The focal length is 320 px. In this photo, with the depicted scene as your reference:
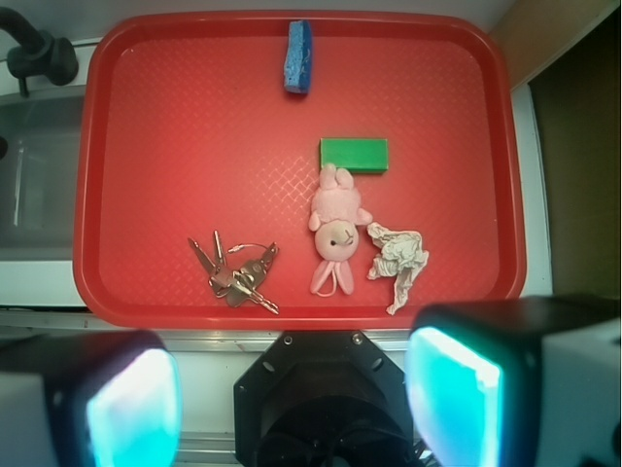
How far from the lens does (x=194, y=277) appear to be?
28.3 cm

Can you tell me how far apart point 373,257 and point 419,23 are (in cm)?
22.3

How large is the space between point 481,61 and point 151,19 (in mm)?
320

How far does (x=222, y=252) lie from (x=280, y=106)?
14.3 centimetres

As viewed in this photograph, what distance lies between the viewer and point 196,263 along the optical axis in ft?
0.929

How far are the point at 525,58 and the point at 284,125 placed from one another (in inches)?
9.08

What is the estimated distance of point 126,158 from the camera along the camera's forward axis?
28.7cm

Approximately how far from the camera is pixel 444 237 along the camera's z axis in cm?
28.5

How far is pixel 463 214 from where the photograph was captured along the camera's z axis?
287 millimetres

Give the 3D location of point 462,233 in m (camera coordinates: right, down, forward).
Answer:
(0.151, -0.004, 0.286)

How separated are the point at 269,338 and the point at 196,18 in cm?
29.8

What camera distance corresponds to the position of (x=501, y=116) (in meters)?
0.284

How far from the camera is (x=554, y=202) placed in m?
0.289

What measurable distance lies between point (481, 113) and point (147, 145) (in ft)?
1.038

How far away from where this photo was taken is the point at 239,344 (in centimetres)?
28.1

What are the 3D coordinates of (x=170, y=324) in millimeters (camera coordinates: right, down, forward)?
(-105, 73, 268)

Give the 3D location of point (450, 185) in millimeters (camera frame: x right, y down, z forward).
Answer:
(142, -48, 289)

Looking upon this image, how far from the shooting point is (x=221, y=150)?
289 mm
